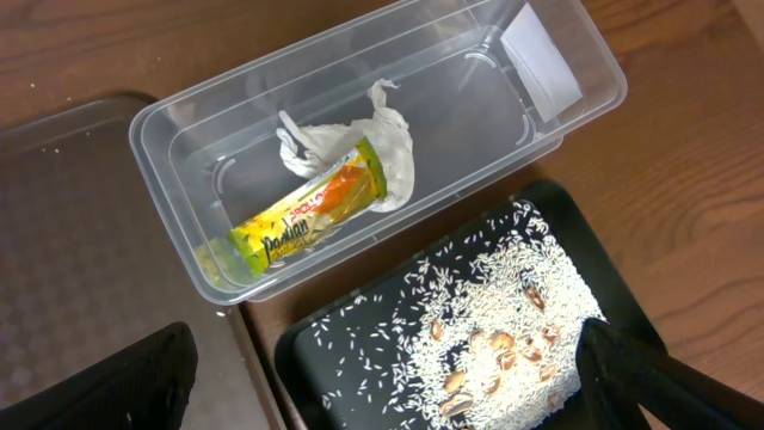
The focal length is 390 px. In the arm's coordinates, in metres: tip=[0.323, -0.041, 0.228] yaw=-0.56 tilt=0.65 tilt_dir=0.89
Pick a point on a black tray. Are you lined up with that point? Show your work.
Black tray: pixel (544, 195)
Going straight down, the gripper lands at: (353, 314)
Error right in the picture ≈ 0.174 m
Error up in the picture ≈ 0.108 m
Picture right, in the arm's axes = (cos(yaw), sin(yaw)) = (cos(-0.56), sin(-0.56)) = (0.847, -0.531)
Picture up, in the arm's axes = (-sin(yaw), cos(yaw)) = (0.531, 0.847)
Move = error right * picture right + error up * picture up = 0.174 * (0.847, -0.531) + 0.108 * (0.531, 0.847) = (0.205, -0.001) m
New position = tip + move = (0.323, -0.041) + (0.205, -0.001) = (0.528, -0.042) m
Length of the move = sqrt(0.205^2 + (-0.001)^2) = 0.205 m
Lined up (within 0.02 m)? 0.205 >= 0.02, so no
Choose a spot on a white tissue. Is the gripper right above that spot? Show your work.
White tissue: pixel (327, 141)
Going straight down, the gripper lands at: (353, 314)
Error right in the picture ≈ -0.025 m
Error up in the picture ≈ 0.139 m
Picture right, in the arm's axes = (cos(yaw), sin(yaw)) = (cos(-0.56), sin(-0.56)) = (0.847, -0.531)
Picture up, in the arm's axes = (-sin(yaw), cos(yaw)) = (0.531, 0.847)
Move = error right * picture right + error up * picture up = -0.025 * (0.847, -0.531) + 0.139 * (0.531, 0.847) = (0.053, 0.131) m
New position = tip + move = (0.323, -0.041) + (0.053, 0.131) = (0.376, 0.090) m
Length of the move = sqrt(0.053^2 + 0.131^2) = 0.141 m
Lined up (within 0.02 m)? 0.141 >= 0.02, so no
